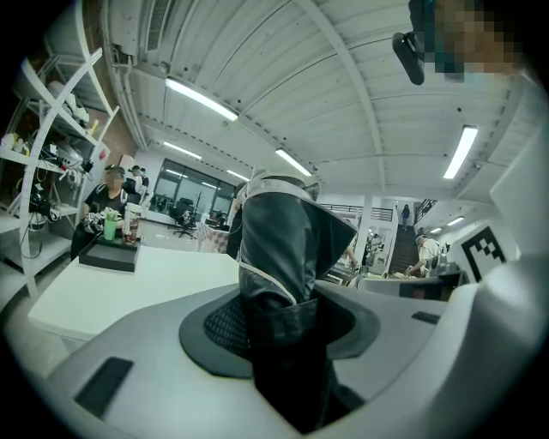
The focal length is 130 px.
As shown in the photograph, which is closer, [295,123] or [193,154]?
[295,123]

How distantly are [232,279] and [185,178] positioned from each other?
15.474 ft

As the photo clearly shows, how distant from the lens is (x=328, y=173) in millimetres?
3438

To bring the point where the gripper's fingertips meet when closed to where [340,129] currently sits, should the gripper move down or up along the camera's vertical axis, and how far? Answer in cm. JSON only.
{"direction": "up", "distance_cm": 155.2}

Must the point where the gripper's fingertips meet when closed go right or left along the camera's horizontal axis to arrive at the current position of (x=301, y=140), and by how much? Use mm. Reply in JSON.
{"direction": "right", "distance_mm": 506}

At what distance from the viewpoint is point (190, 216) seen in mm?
3518

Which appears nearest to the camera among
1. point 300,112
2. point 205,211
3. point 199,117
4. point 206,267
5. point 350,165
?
point 206,267

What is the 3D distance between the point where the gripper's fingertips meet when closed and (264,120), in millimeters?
2709

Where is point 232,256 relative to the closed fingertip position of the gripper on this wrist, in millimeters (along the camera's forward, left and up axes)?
(1460, 576, -446)

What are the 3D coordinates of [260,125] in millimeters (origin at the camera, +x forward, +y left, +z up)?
(2214, 315, 1821)

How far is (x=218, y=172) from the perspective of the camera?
441.1 centimetres

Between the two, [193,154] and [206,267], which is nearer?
[206,267]

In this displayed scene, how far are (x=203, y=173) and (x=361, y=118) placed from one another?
4.735m

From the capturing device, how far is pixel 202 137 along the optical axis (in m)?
2.910

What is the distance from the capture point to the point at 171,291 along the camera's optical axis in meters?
0.334

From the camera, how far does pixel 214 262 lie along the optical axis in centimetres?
69.7

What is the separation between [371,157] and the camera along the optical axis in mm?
2095

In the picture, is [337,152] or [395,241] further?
[395,241]

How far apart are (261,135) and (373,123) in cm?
195.4

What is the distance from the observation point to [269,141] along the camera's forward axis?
96.85 inches

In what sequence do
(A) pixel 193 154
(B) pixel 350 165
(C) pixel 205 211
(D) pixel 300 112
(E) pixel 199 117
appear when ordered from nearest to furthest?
(D) pixel 300 112
(E) pixel 199 117
(B) pixel 350 165
(A) pixel 193 154
(C) pixel 205 211

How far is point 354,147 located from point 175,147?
4.485 meters

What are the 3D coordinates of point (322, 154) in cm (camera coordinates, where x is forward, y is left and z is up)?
(268.6, -104.2, 144.6)

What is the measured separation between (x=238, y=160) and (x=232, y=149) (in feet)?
2.116

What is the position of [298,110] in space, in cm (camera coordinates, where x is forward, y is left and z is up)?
(166.9, -34.0, 169.9)

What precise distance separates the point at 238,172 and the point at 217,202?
51.24 inches

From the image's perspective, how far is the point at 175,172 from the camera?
3807 mm
